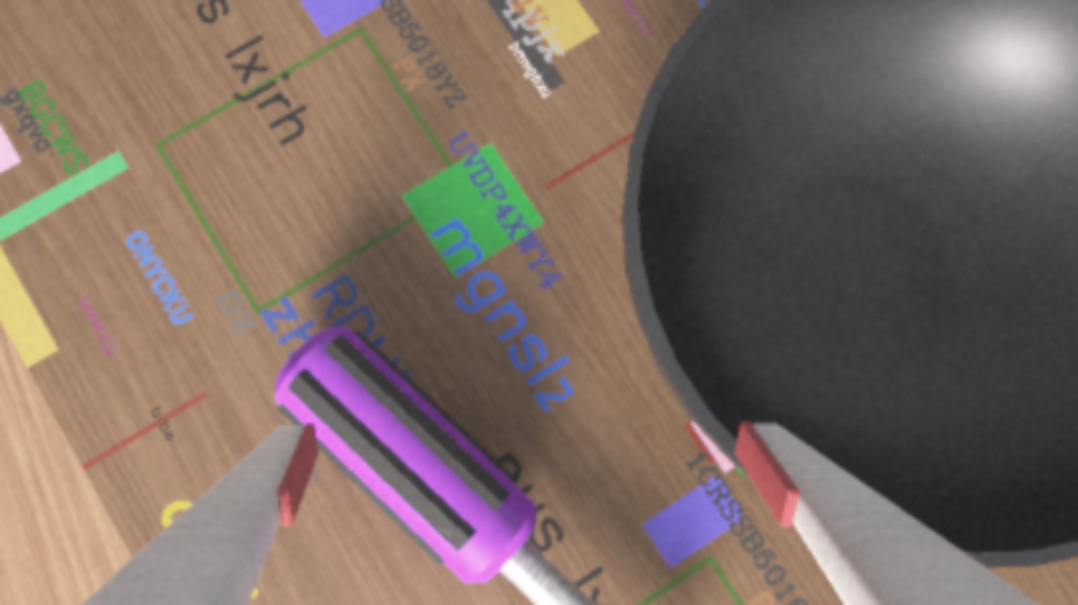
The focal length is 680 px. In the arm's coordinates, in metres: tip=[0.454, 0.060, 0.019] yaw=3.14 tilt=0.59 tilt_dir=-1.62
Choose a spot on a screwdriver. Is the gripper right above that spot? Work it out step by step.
Screwdriver: pixel (454, 499)
Where the gripper would land: (503, 444)
Offset right in the picture ≈ -0.013 m
Offset up in the picture ≈ -0.013 m
Picture right, in the arm's axes = (cos(yaw), sin(yaw)) = (cos(3.14), sin(3.14)) = (-1.000, 0.002)
Picture up, in the arm's axes = (-sin(yaw), cos(yaw)) = (-0.002, -1.000)
Move = offset right · picture right + offset up · picture up = -0.013 · (-1.000, 0.002) + (-0.013) · (-0.002, -1.000) = (0.013, 0.013) m
Goal = tip + move = (0.454, 0.060) + (0.013, 0.013) = (0.467, 0.073) m
Distance to move = √(0.013² + 0.013²) = 0.018 m
Lined up (within 0.02 m)? 0.018 < 0.02, so yes
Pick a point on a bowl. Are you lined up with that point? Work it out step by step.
Bowl: pixel (894, 224)
Where the gripper would land: (503, 444)
Offset right in the picture ≈ 0.109 m
Offset up in the picture ≈ 0.060 m
Picture right, in the arm's axes = (cos(yaw), sin(yaw)) = (cos(3.14), sin(3.14)) = (-1.000, 0.002)
Picture up, in the arm's axes = (-sin(yaw), cos(yaw)) = (-0.002, -1.000)
Move = offset right · picture right + offset up · picture up = 0.109 · (-1.000, 0.002) + 0.060 · (-0.002, -1.000) = (-0.109, -0.060) m
Goal = tip + move = (0.454, 0.060) + (-0.109, -0.060) = (0.345, 0.000) m
Distance to move = √((-0.109)² + (-0.060)²) = 0.124 m
Lined up (within 0.02 m)? 0.124 ≥ 0.02, so no
